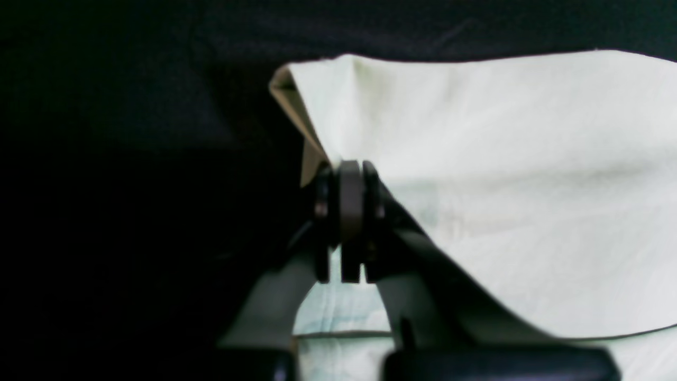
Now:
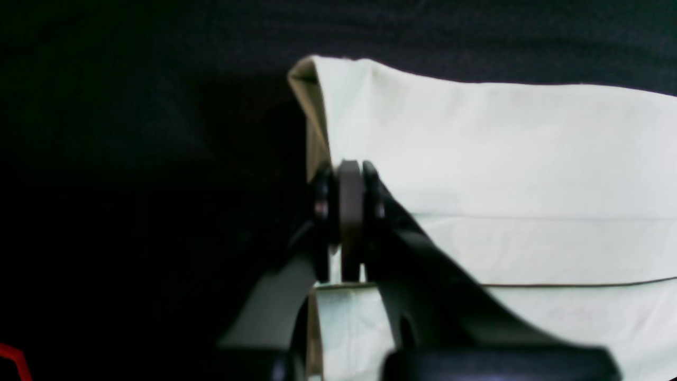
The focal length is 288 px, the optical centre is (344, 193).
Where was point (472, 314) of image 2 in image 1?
on the gripper
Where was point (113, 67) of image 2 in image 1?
[69, 82]
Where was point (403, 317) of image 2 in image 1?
on the gripper
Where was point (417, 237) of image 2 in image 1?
on the gripper
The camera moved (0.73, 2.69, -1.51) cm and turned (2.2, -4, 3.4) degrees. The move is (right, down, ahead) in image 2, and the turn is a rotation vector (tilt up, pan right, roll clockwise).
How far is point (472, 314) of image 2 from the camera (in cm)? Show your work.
In image 1: it moves with the camera, so can't triangulate
Depth by eye ≈ 5.2 cm
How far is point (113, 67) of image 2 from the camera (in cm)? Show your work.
In image 1: (69, 82)
Lens distortion: small
Corrected for the turn = (69, 82) rotated by (-2.2, 4, -3.4) degrees = (103, 115)
Disparity in y = 115 − 67 = 48 px
Pixels from centre = 115 − 193 = -78 px
Depth = (focal length × move down − pixels from centre × move ahead) ÷ disparity = (288 × 2.69 − (-78) × (-1.51)) ÷ 48 = (774.72 − 117.78) ÷ 48 = 656.94 ÷ 48 = 13.7 cm
